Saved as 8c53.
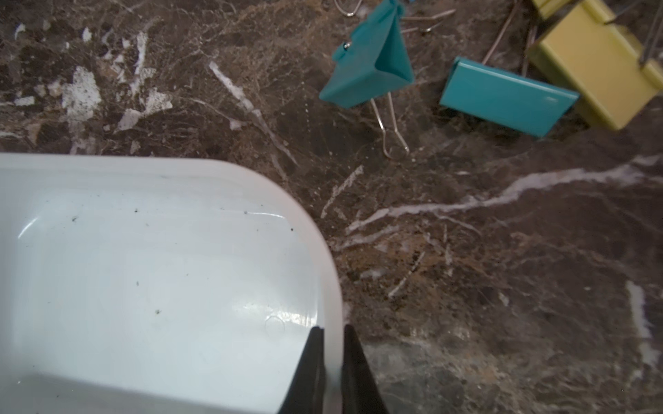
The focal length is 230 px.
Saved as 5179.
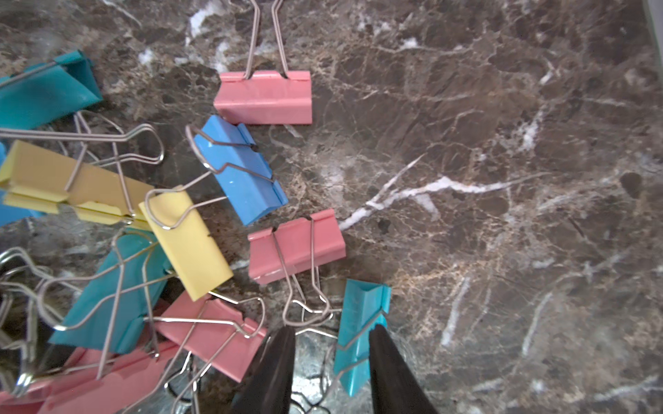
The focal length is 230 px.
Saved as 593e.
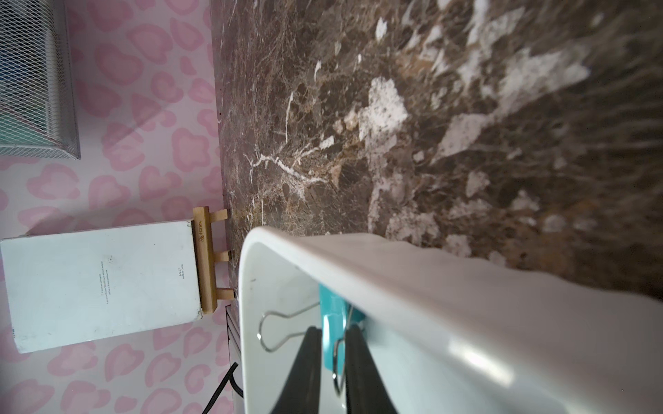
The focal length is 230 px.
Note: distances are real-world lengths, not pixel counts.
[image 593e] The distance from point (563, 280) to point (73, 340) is 60.5 cm.
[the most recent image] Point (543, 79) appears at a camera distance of 6.8 cm.
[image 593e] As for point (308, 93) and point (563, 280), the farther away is point (308, 93).
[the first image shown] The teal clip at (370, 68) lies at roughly 9.0 cm from the camera.
